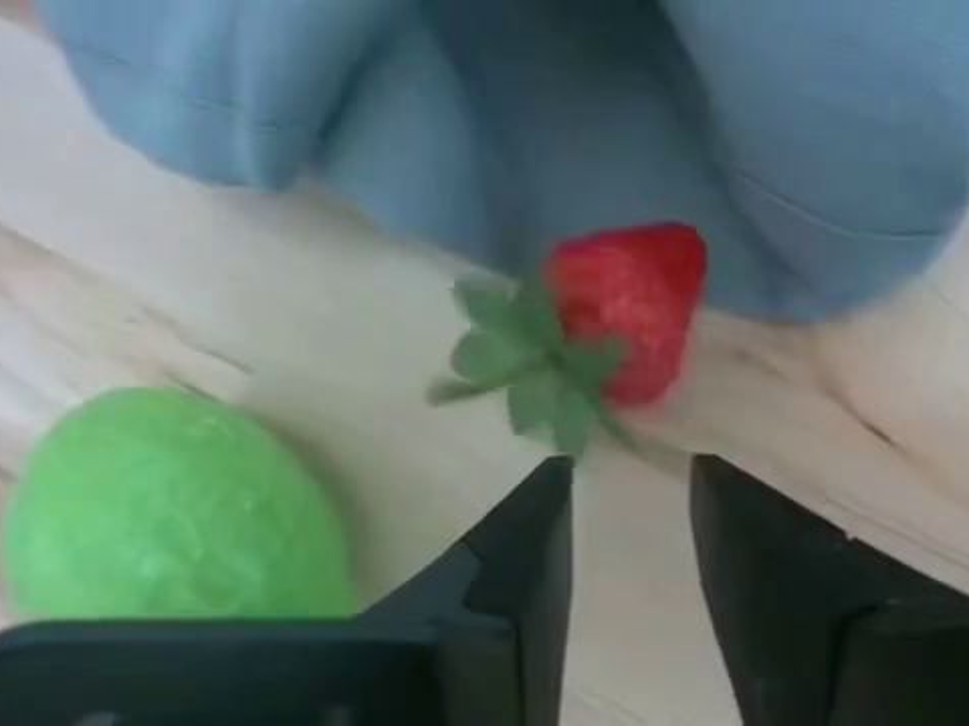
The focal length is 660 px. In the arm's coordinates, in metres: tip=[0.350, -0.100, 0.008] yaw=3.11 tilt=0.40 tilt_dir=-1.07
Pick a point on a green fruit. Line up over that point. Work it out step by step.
Green fruit: at (176, 503)
Going straight down, the gripper lands at: (645, 461)
Offset right in the image ≈ -0.070 m
Offset up in the image ≈ -0.003 m
Image right, in the arm's axes = (cos(yaw), sin(yaw)) = (cos(3.11), sin(3.11)) = (-1.000, 0.032)
Image up, in the arm's axes = (-sin(yaw), cos(yaw)) = (-0.032, -1.000)
Move = offset right × image right + offset up × image up = -0.070 × (-1.000, 0.032) + (-0.003) × (-0.032, -1.000) = (0.070, 0.001) m
Target = tip + move = (0.350, -0.100) + (0.070, 0.001) = (0.420, -0.099) m
Length of the move = √(0.070² + 0.001²) = 0.070 m
Lined up before moving (within 0.02 m)? 0.070 ≥ 0.02, so no
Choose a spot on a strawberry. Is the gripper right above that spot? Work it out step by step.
Strawberry: at (616, 313)
Going straight down, the gripper lands at: (645, 461)
Offset right in the image ≈ -0.002 m
Offset up in the image ≈ 0.027 m
Image right, in the arm's axes = (cos(yaw), sin(yaw)) = (cos(3.11), sin(3.11)) = (-1.000, 0.032)
Image up, in the arm's axes = (-sin(yaw), cos(yaw)) = (-0.032, -1.000)
Move = offset right × image right + offset up × image up = -0.002 × (-1.000, 0.032) + 0.027 × (-0.032, -1.000) = (0.001, -0.027) m
Target = tip + move = (0.350, -0.100) + (0.001, -0.027) = (0.351, -0.127) m
Length of the move = √(0.001² + (-0.027)²) = 0.027 m
Lined up (within 0.02 m)? 0.027 ≥ 0.02, so no
